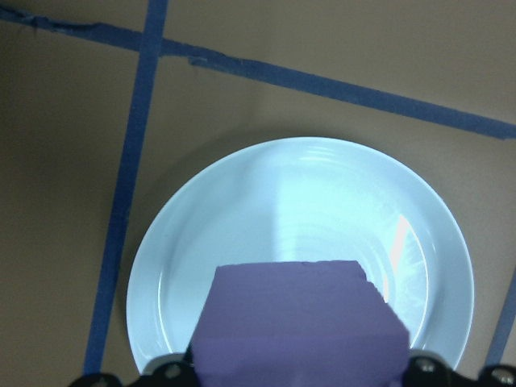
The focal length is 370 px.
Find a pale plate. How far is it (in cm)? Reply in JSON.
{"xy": [300, 197], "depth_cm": 21.8}
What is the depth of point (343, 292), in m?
0.133
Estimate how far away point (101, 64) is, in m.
0.202
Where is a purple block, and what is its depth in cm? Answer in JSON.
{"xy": [282, 324], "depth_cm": 11.3}
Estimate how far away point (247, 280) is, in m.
0.145
